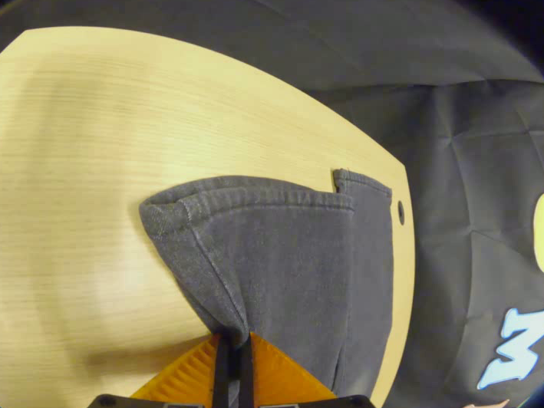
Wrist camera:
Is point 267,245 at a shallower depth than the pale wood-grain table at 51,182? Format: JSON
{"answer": false}
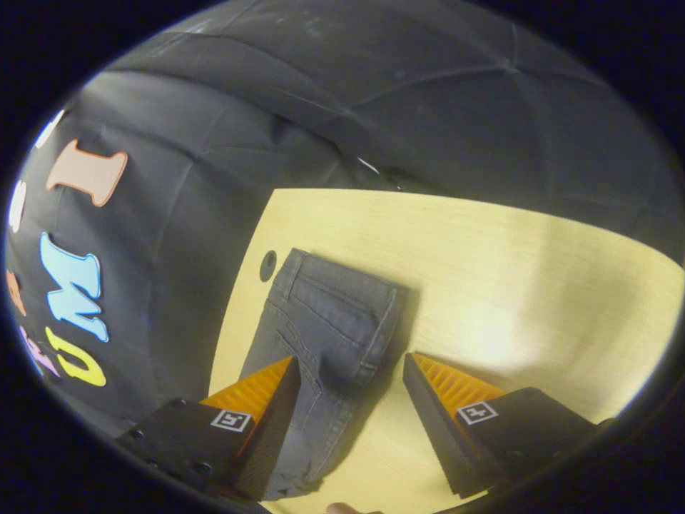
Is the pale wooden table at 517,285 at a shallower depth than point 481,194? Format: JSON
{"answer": true}
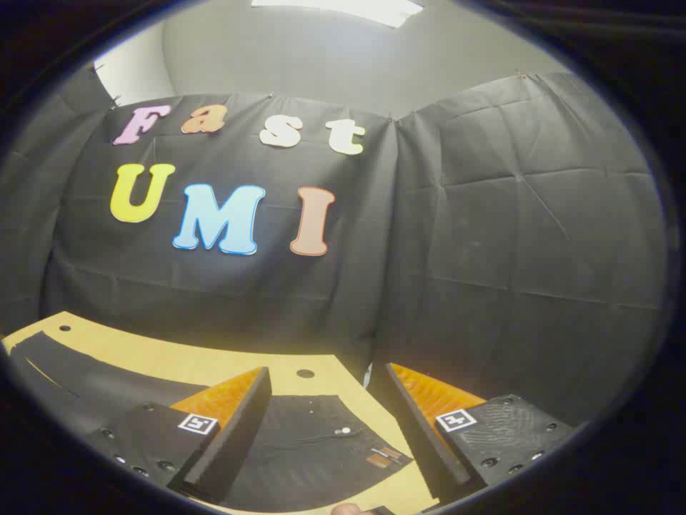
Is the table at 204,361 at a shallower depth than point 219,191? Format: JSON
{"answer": true}
